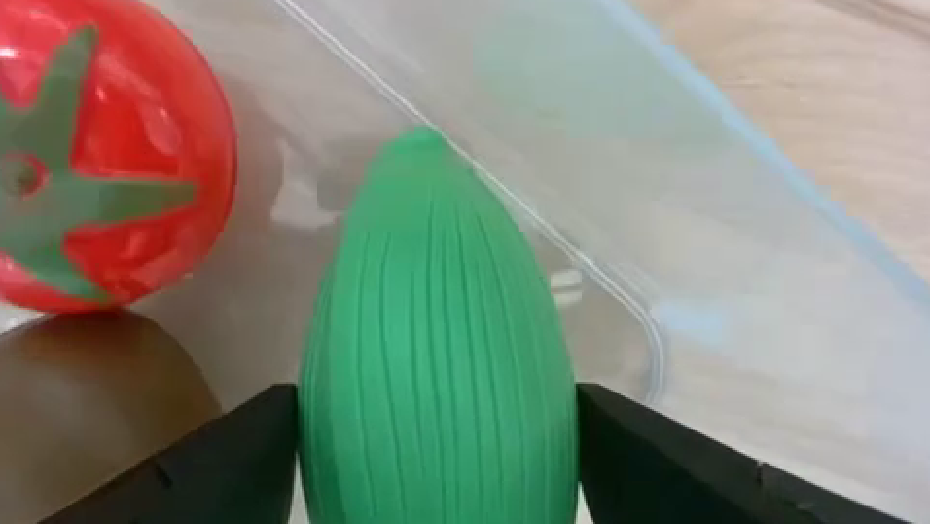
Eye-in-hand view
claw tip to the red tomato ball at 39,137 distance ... 7.6 centimetres
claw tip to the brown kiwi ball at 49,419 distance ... 6.4 centimetres
